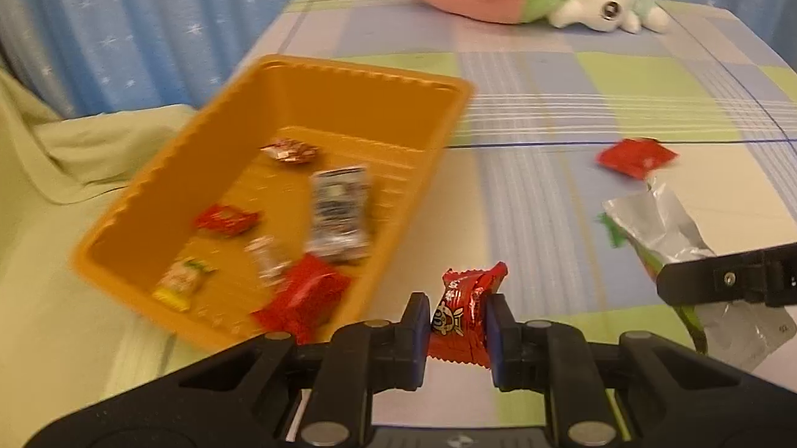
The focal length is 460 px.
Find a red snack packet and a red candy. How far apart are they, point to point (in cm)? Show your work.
Red snack packet: at (458, 339), depth ≈ 14.7 cm
Red candy: at (635, 157), depth ≈ 37.1 cm
Difference in the image plane ≈ 17.2 cm
Depth difference = 37.1 − 14.7 = 22.4 cm
Straight-line distance = √(difference in the image plane² + depth difference²) = √(17.2² + 22.4²) = 28.2 cm
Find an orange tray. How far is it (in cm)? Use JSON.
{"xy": [387, 121], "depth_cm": 39.7}
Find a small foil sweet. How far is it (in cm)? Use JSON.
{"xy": [340, 234], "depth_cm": 30.7}
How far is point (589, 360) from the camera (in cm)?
8.3
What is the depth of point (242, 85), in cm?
37.2
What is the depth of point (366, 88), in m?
0.387
